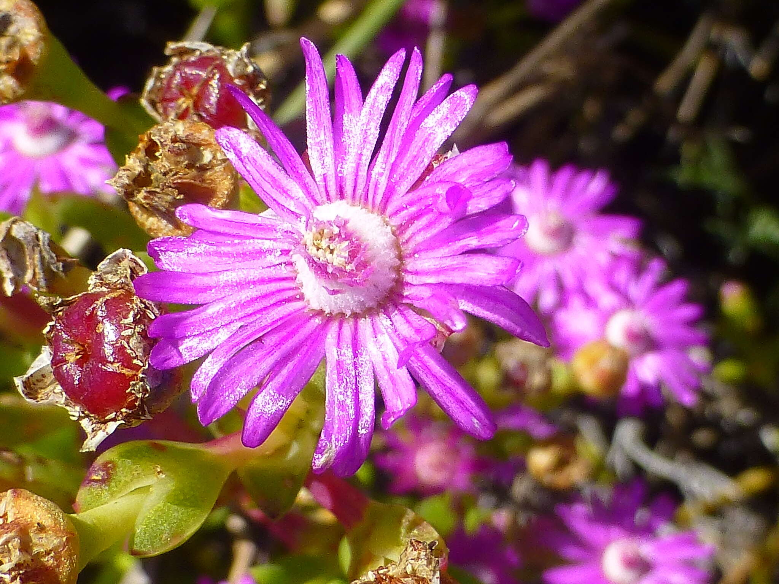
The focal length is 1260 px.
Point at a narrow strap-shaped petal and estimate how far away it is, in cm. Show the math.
Position in the image: (318, 121)
Opposite edges: (307, 39), (328, 199)
Size in pixels = √((328 − 307)² + (199 − 39)²) = 161 px
Physical size ≈ 1.2 cm
Depth = focal length × physical size / size in pixels = 1260 × 1.2 / 161 = 9.4 cm
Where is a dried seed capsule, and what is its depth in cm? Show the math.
Position in the image: (101, 355)
Opposite edges: (87, 448), (117, 251)
Size in pixels = √((117 − 87)² + (448 − 251)²) = 199 px
Physical size ≈ 1.4 cm
Depth = focal length × physical size / size in pixels = 1260 × 1.4 / 199 = 8.9 cm
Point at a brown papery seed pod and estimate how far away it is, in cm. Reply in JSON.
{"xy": [175, 176], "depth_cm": 9.1}
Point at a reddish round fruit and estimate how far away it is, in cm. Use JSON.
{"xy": [101, 350], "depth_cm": 8.6}
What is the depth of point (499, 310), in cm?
8.5
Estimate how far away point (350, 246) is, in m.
0.092
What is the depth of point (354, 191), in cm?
9.4
